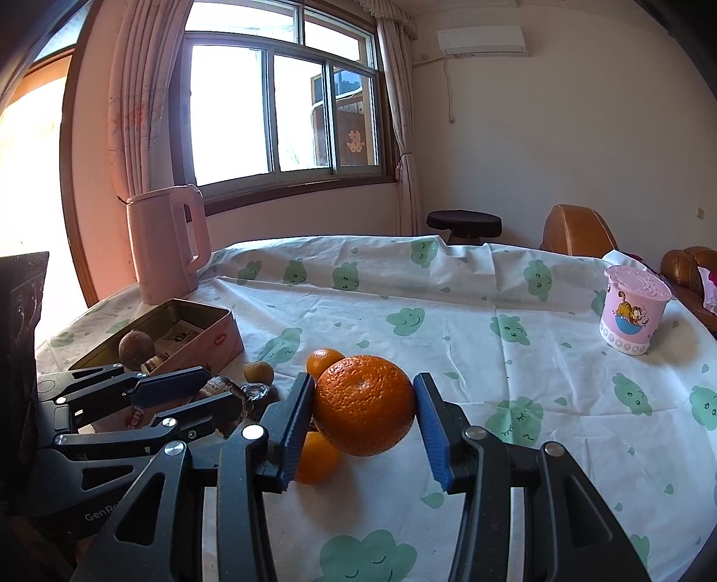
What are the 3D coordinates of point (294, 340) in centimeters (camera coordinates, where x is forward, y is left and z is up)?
(29.8, 7.5, -3.6)

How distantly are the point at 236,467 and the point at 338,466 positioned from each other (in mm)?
123

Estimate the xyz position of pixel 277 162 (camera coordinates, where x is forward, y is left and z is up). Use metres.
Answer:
(1.371, 0.486, 0.840)

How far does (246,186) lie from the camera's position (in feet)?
4.167

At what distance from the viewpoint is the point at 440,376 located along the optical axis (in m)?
0.232

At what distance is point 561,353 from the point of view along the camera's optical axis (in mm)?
238

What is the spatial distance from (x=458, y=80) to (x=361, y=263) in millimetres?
2494

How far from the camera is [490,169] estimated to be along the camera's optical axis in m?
1.957

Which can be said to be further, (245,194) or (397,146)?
(397,146)

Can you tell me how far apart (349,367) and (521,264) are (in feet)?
1.121

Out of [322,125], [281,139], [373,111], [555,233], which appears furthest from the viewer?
[373,111]

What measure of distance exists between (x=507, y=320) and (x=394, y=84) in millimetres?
2315

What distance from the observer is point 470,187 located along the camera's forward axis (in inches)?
83.84

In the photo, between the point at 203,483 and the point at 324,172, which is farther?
the point at 324,172

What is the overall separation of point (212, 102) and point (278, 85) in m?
0.483

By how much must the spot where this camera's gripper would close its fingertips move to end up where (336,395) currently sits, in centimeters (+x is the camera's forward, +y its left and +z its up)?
(-2.3, 1.1, 0.2)

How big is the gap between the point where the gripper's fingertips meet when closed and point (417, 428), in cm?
8.7

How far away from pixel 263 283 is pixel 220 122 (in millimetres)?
1239

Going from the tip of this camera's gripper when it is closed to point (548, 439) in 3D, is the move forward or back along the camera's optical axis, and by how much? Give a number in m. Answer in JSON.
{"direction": "forward", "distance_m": 0.023}

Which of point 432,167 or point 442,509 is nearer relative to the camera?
point 442,509

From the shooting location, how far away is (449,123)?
6.425ft

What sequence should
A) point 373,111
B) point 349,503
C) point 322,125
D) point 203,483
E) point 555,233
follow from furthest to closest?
point 373,111
point 322,125
point 555,233
point 349,503
point 203,483

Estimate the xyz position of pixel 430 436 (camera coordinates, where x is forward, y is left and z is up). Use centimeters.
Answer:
(8.6, -2.4, -4.4)

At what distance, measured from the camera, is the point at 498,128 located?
174.5 cm

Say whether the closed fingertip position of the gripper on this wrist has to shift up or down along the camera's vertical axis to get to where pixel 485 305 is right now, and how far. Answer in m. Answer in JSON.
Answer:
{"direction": "up", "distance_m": 0.040}

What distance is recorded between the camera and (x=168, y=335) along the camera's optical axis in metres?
0.319

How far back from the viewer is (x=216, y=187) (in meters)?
1.133
